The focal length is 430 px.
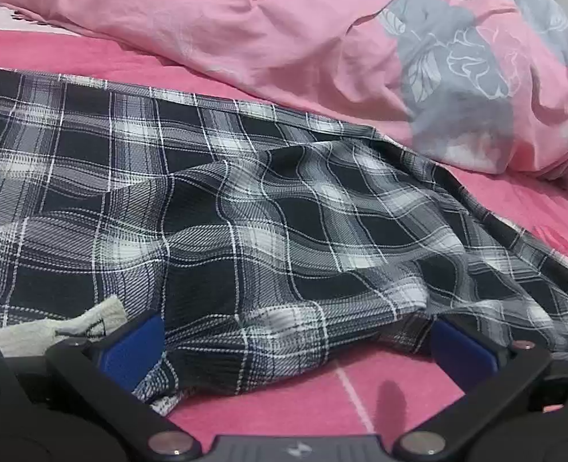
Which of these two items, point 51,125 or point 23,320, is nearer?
point 23,320

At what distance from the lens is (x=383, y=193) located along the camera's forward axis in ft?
0.970

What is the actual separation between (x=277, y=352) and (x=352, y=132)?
0.258 meters

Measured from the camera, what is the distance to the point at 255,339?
0.145m

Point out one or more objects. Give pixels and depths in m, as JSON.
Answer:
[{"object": "plaid shirt", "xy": [134, 194], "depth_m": 0.187}, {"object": "pink sheet", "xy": [294, 394], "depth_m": 0.144}]

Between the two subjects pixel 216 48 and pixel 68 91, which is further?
pixel 216 48

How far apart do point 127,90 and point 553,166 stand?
22.27 inches

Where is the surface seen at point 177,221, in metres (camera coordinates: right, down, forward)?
(-0.048, -0.004, 0.189)

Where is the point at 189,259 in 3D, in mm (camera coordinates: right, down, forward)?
(-38, 12, 171)

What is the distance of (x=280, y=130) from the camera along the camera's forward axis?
12.35 inches

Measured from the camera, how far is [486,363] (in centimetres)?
10.3

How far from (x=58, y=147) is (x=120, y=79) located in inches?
4.65

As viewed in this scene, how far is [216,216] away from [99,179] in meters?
0.061

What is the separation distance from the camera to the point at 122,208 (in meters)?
0.178

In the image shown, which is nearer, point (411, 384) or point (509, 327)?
point (411, 384)

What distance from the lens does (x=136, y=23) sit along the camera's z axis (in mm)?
352

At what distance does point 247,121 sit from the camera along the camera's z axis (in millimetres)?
303

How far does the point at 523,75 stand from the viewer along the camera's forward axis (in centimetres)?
43.2
